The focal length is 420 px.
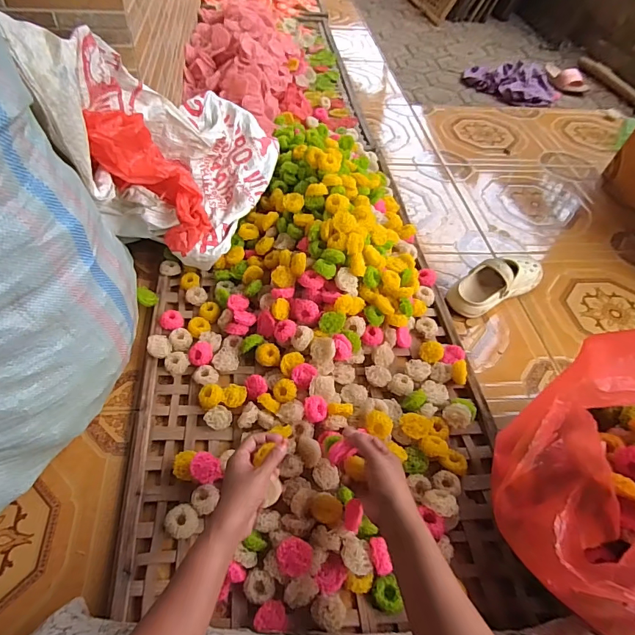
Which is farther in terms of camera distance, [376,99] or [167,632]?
[376,99]

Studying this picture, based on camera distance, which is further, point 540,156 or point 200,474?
point 540,156

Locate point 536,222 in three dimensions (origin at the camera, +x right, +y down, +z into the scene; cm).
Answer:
(57.9, -25.3, 122.4)

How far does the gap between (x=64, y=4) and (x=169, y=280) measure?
19.48 inches

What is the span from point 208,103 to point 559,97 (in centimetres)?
184.5

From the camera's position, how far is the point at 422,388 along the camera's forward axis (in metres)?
0.752

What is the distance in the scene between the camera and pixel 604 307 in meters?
1.013

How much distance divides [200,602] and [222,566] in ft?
0.133

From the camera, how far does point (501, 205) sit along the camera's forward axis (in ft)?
4.122

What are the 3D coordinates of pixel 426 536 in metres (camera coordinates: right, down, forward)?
(0.115, 0.240, 0.464)

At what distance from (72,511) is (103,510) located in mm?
46

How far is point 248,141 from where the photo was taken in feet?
3.281

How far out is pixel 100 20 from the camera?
2.272 ft

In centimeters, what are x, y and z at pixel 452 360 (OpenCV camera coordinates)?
(24.2, 8.3, 80.9)

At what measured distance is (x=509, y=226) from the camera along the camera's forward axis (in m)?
1.191

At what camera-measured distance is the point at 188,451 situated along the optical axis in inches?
24.55

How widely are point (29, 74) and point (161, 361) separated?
1.502 feet

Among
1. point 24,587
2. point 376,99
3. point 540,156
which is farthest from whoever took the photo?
point 376,99

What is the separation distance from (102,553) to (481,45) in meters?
2.852

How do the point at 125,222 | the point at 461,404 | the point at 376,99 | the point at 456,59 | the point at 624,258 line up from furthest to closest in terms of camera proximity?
the point at 456,59, the point at 376,99, the point at 624,258, the point at 125,222, the point at 461,404

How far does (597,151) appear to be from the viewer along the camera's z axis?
151.4 centimetres

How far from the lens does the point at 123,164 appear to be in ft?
2.465

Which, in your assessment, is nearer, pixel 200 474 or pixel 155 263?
pixel 200 474
